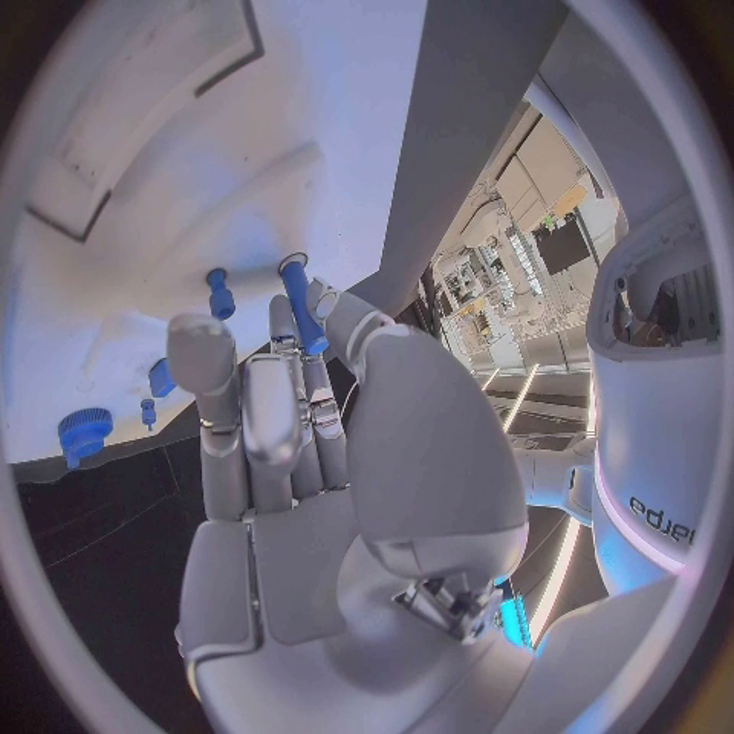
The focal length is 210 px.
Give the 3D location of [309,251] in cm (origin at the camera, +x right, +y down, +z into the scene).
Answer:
(-3.5, -6.5, 13.5)

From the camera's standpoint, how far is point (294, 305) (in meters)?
0.124

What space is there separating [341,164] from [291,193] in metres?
0.029

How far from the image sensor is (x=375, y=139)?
3.27 inches

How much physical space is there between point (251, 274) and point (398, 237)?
15.1 centimetres

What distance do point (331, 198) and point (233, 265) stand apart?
64 mm

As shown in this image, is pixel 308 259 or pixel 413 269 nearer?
pixel 308 259

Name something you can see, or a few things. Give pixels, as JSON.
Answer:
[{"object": "blue peg", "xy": [302, 303]}]

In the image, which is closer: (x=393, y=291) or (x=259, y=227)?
(x=259, y=227)

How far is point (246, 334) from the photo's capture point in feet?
0.580

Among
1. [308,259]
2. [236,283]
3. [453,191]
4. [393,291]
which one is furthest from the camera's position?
[393,291]

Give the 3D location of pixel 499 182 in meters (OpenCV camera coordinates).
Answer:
(1.587, -1.679, 1.677)

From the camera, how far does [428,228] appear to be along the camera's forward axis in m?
0.217

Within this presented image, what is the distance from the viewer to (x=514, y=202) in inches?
65.29

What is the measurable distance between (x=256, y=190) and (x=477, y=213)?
2907 millimetres

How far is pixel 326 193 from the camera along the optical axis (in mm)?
99

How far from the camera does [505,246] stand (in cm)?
225.4

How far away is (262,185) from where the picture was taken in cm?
7.2
